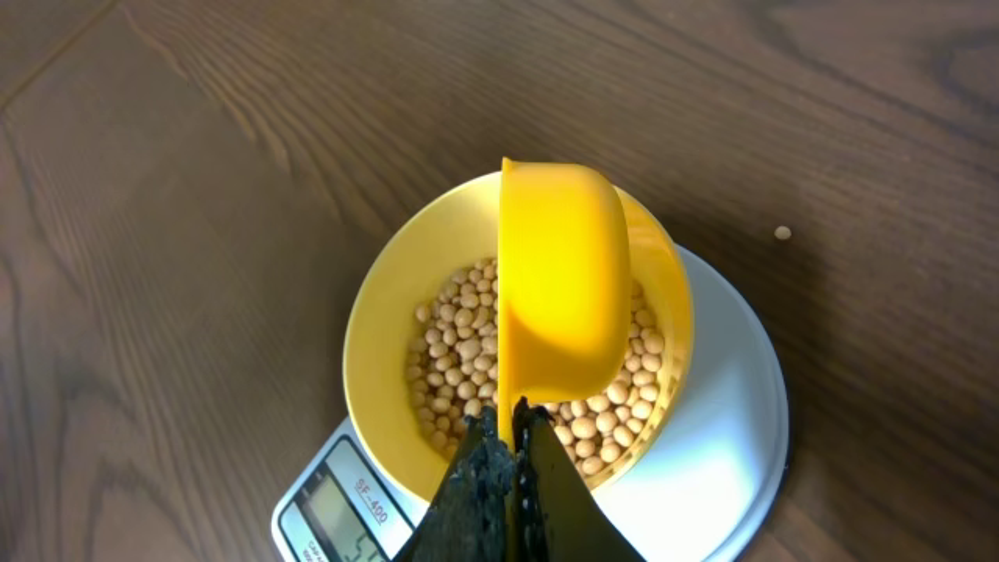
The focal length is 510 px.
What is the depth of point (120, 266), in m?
0.397
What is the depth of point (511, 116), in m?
0.314
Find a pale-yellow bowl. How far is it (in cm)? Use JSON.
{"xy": [445, 239], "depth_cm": 20.1}
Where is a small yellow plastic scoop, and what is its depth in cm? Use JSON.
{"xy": [564, 305], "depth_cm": 11.0}
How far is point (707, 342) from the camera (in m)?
0.179
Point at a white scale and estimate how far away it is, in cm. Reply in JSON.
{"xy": [689, 501], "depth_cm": 16.3}
